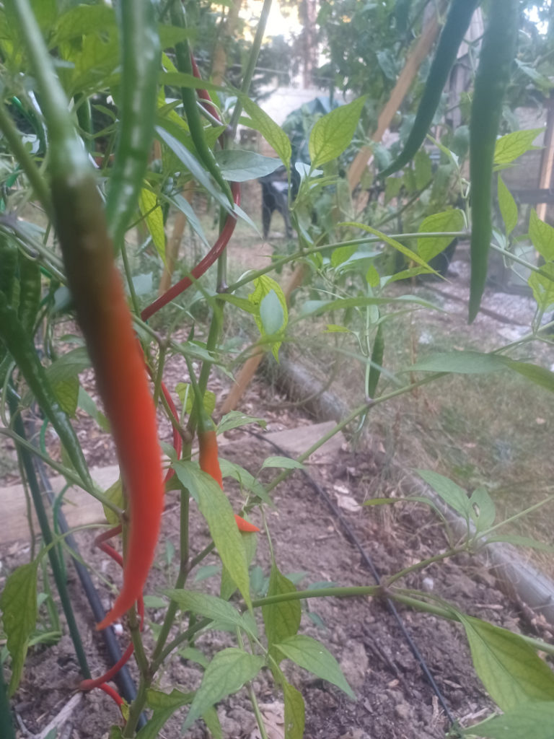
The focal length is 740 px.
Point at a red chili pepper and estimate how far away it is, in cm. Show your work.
Location: (212, 453)
Edge pixels: (191, 379), (240, 530)
Apparent size = sqrt((240 - 191)**2 + (530 - 379)**2) = 159 px
True size ~ 9.5 cm
Depth = focal length * true size / apparent size = 740 * 9.5 / 159 = 44.2 cm
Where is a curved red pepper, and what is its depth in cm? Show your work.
Location: (201, 264)
Edge pixels: (145, 320), (239, 185)
Apparent size = sqrt((239 - 145)**2 + (320 - 185)**2) = 165 px
True size ~ 10.0 cm
Depth = focal length * true size / apparent size = 740 * 10.0 / 165 = 44.8 cm
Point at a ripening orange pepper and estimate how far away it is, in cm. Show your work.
Location: (115, 370)
Edge pixels: (74, 175), (137, 599)
Apparent size = sqrt((137 - 74)**2 + (599 - 175)**2) = 429 px
True size ~ 13.3 cm
Depth = focal length * true size / apparent size = 740 * 13.3 / 429 = 22.9 cm
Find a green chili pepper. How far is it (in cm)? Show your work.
Location: (29, 293)
Edge pixels: (28, 258), (29, 335)
Apparent size = sqrt((29 - 28)**2 + (335 - 258)**2) = 77 px
True size ~ 4.0 cm
Depth = focal length * true size / apparent size = 740 * 4.0 / 77 = 38.4 cm
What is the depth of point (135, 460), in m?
0.246
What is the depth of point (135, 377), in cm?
23.4
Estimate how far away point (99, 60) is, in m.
0.316
